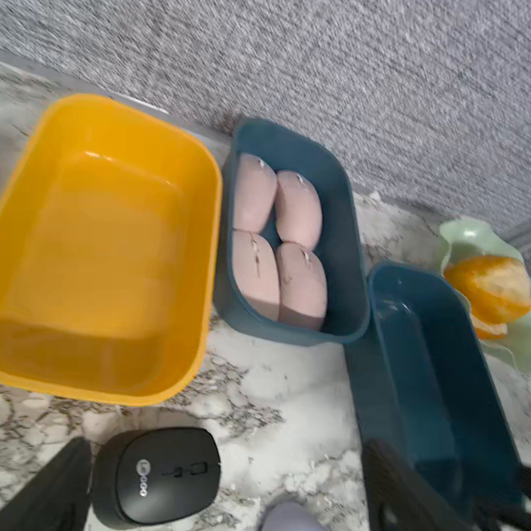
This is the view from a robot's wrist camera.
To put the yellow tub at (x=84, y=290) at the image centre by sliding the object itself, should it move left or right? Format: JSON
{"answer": "right"}

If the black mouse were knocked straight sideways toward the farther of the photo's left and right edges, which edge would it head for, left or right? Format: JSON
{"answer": "right"}

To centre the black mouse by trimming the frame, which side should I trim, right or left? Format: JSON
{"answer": "right"}

